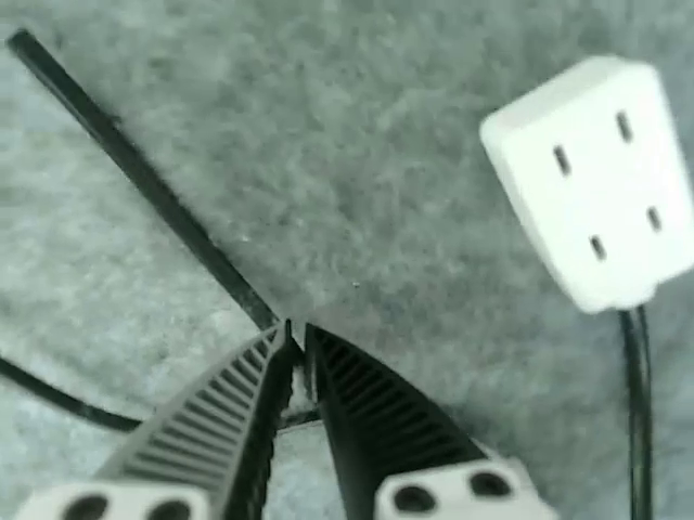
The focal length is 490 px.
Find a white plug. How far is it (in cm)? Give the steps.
Position in the image: (583, 152)
Edge pixels: (555, 78), (655, 288)
Span in pixels = sqrt((655 - 555)**2 + (288 - 78)**2) = 233 px
Physical span ~ 5.1 cm
Distance = focal length * physical span / span in pixels = 490 * 5.1 / 233 = 10.7 cm
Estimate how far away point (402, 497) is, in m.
0.070
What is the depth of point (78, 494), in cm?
6.8
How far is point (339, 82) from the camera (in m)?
0.104
